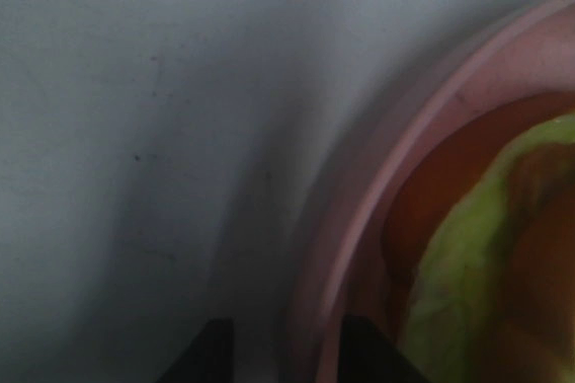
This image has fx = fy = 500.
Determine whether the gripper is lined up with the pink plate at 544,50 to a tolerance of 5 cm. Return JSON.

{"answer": false}

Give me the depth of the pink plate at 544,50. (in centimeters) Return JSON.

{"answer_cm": 13.9}

